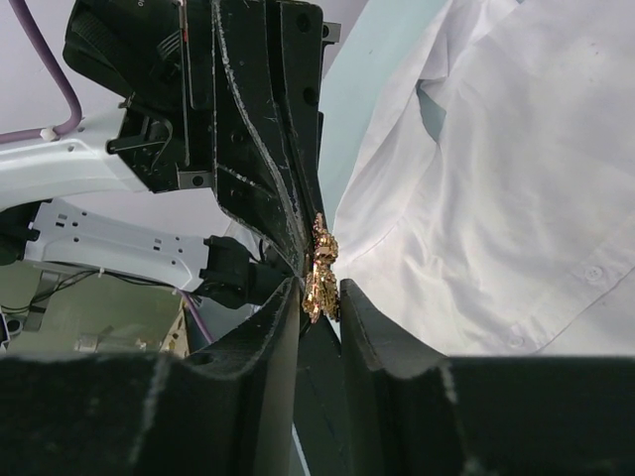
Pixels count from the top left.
The image puts the point at (355, 59) at a depth of 0.646 m.
The point at (116, 435) is at a depth of 0.031 m.
In this image, the depth of the point at (260, 368) is roughly 0.066 m.
Relative to the camera, the point at (468, 19) is deeper than the point at (152, 189) by 0.119 m.
The camera is separated from the point at (274, 378) by 0.070 m.
In this image, the depth of the point at (398, 95) is roughly 0.478 m.
The distance separating the point at (355, 59) and the point at (398, 95) is roughly 0.211 m.
